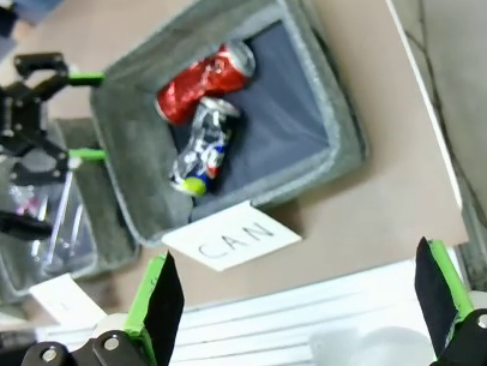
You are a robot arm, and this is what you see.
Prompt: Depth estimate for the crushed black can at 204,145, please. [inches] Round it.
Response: 20 inches

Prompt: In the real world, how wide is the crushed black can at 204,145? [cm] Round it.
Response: 5 centimetres

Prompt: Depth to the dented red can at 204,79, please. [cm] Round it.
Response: 51 centimetres

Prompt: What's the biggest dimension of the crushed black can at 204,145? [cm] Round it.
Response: 12 centimetres

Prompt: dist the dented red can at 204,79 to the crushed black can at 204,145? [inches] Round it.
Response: 3 inches

